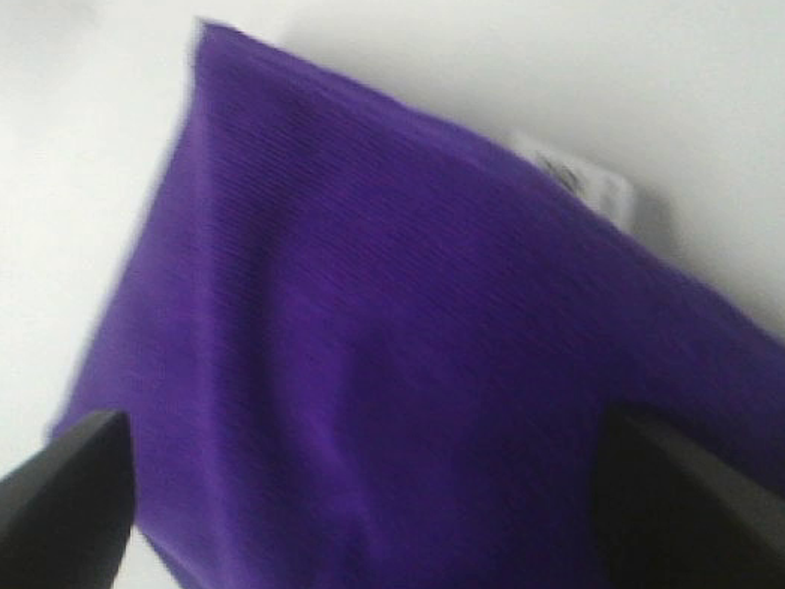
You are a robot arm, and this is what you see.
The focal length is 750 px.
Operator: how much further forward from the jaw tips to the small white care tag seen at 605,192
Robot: Around 8.2 cm.
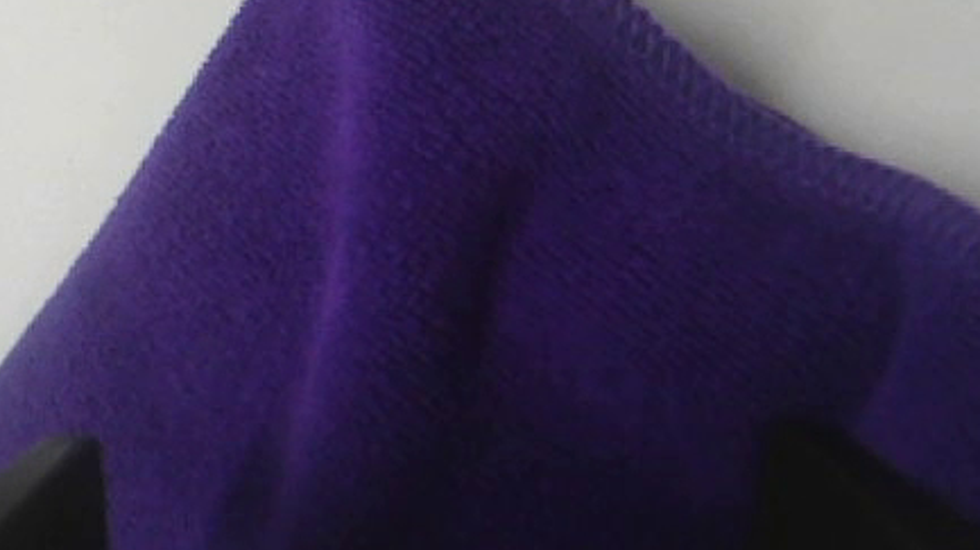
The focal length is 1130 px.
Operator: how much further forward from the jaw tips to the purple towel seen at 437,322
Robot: Around 1.3 cm.
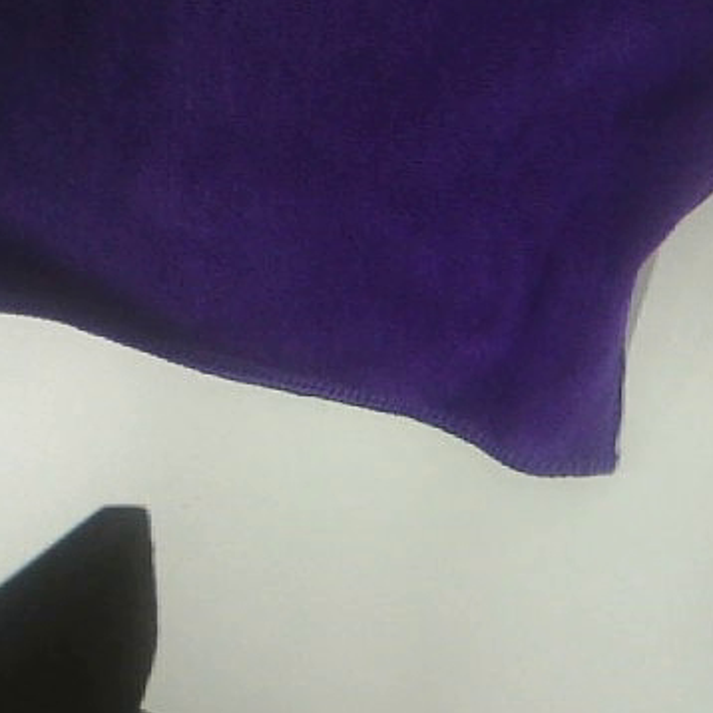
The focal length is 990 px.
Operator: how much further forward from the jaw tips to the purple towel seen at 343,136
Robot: Around 16.6 cm.
